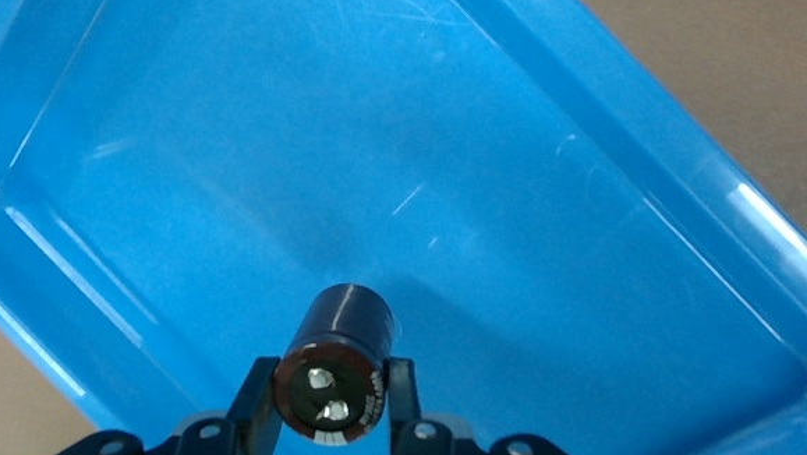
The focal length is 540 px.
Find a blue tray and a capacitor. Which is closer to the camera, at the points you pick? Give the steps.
Blue tray: at (244, 87), depth ≈ 21.1 cm
Capacitor: at (331, 371), depth ≈ 14.0 cm
Depths: 14.0 < 21.1
Answer: capacitor
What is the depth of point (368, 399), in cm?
14.0
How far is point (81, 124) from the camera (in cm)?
23.8
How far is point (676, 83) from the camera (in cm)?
17.1
